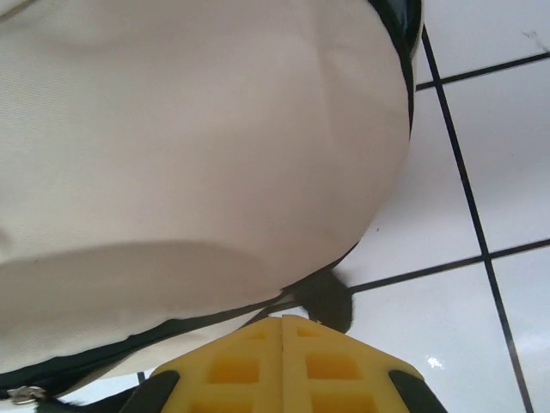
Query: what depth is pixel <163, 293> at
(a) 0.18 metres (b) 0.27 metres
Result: a
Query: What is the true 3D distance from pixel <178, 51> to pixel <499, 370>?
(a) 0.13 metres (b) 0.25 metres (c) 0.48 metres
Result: b
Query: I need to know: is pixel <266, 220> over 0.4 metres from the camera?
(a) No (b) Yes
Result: a
